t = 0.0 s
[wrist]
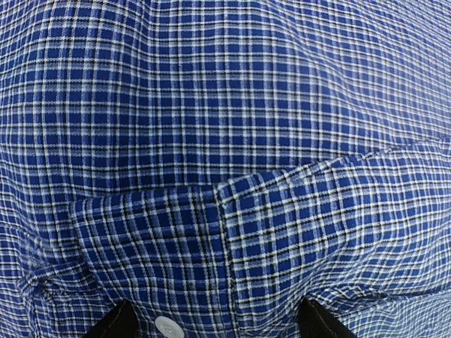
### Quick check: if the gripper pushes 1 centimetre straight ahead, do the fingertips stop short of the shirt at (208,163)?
Yep.

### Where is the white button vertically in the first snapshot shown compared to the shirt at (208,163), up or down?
Down.

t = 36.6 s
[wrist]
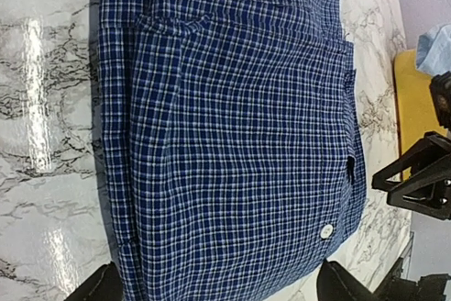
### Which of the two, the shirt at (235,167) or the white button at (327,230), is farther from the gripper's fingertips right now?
The white button.

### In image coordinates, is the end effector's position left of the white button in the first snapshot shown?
Nope.

